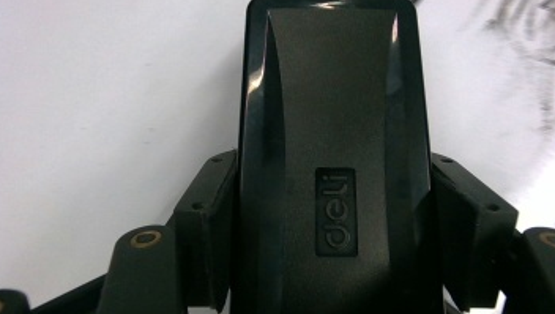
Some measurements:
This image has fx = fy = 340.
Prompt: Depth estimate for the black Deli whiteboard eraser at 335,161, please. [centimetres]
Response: 8 cm

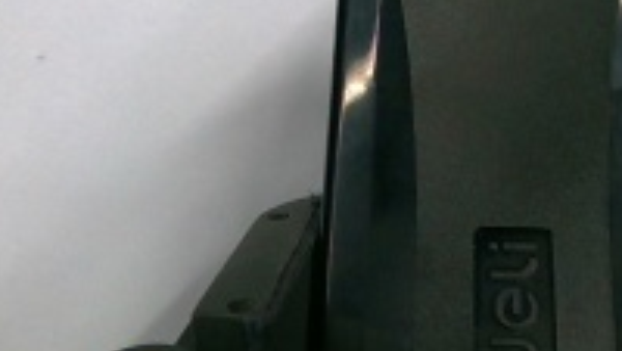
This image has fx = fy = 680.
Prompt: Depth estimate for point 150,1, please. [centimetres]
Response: 17 cm

